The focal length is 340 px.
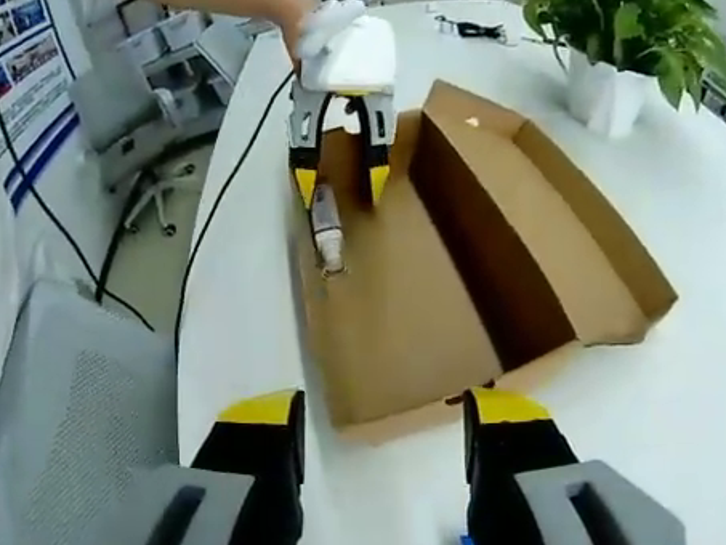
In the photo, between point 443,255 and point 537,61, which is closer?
point 443,255

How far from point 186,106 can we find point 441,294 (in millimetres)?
2382

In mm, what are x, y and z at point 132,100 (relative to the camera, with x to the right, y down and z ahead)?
(-1270, -885, 1329)

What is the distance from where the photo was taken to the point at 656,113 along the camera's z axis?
17.49 inches

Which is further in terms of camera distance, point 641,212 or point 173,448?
point 641,212

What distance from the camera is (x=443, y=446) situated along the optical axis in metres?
0.23

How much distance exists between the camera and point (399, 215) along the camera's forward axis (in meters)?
0.37

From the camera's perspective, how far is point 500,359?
0.848 ft

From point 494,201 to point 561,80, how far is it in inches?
21.78

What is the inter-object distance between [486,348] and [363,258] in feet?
0.49

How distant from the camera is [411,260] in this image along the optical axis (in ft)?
1.09

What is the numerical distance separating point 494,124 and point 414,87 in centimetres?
26.4

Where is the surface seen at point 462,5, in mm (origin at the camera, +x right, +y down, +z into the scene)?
(399, -1102, 1032)

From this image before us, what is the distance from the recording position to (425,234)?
34.8 centimetres

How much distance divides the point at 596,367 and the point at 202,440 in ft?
1.17

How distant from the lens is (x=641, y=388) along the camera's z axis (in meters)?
0.21

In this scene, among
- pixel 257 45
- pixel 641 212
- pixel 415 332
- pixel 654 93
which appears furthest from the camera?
pixel 257 45

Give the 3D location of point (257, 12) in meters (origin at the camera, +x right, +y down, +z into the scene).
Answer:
(-0.105, -0.240, 0.235)

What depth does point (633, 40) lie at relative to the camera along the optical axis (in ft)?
0.84

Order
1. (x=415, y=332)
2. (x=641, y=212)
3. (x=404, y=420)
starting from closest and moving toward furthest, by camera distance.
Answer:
(x=404, y=420)
(x=415, y=332)
(x=641, y=212)

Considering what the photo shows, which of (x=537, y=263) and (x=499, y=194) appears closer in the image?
(x=537, y=263)

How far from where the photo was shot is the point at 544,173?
0.35 m

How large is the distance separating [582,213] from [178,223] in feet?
6.04
